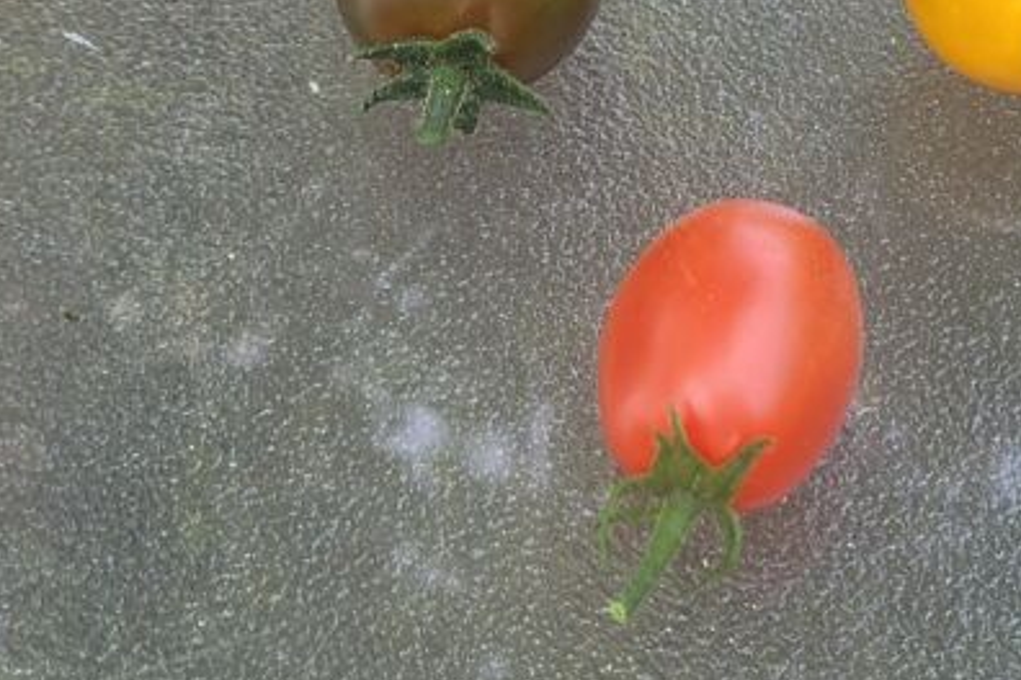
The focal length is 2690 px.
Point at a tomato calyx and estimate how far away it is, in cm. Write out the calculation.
Position in the image: (676, 508)
Endpoints: (609, 616), (754, 439)
Apparent size = sqrt((754 - 609)^2 + (616 - 439)^2) = 229 px
Real size ≈ 2.1 cm
Depth = focal length * real size / apparent size = 2690 * 2.1 / 229 = 24.7 cm
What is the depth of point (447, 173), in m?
0.282
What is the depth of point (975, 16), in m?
0.277
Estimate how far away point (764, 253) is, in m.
0.259
